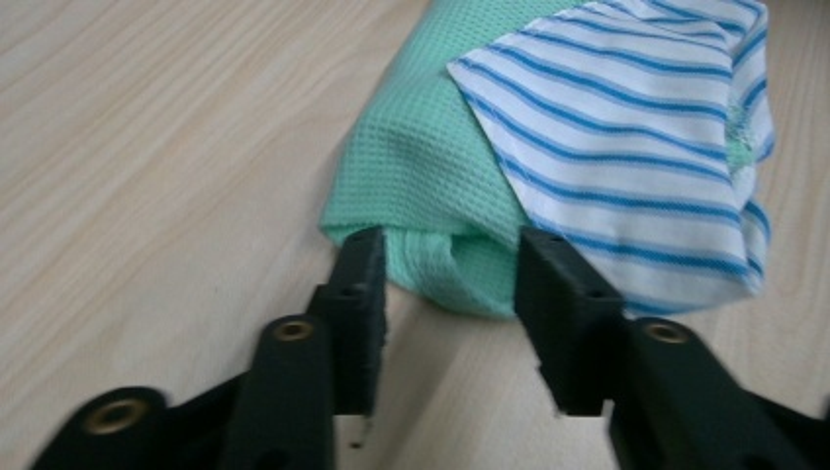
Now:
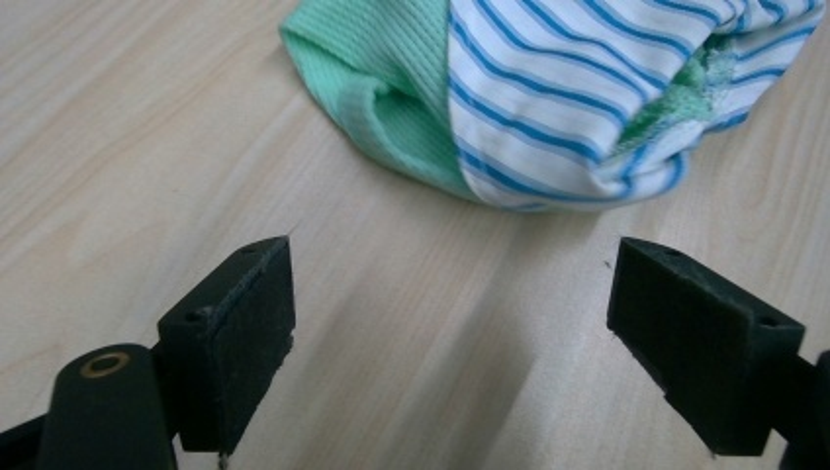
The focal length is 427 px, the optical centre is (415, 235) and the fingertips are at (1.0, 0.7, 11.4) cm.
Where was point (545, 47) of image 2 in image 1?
[596, 152]
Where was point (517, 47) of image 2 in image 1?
[571, 160]
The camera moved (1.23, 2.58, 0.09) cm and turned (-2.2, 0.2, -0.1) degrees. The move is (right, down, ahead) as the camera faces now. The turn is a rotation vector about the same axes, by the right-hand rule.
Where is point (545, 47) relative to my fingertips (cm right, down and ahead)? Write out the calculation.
In image 1: (596, 152)
Lens distortion: small
With the camera's turn undone = (596, 152) rotated by (2.2, -0.2, 0.1) degrees = (596, 135)
Parallax in y = 135 - 47 = 88 px
Pixels from centre = 135 - 235 = -100 px
Depth = (focal length × move down - pixels from centre × move ahead) / parallax = (427 × 2.58 - (-100) × 0.09) / 88 = (1101.66 - (-9)) / 88 = 1110.66 / 88 = 12.6 cm
Right of the camera = (x - centre x) × depth / focal length = (545 - 415) × 12.6 / 427 = 3.8 cm
Down from the camera = (y - centre y) × depth / focal length = (47 - 235) × 12.6 / 427 = -5.5 cm
From the fingertips = (right, down, depth) - fingertips = (3.8, -5.5, 12.6) - (1.0, 0.7, 11.4) = (2.8, -6.2, 1.2) cm
Would closing now pinch that exact spot? no
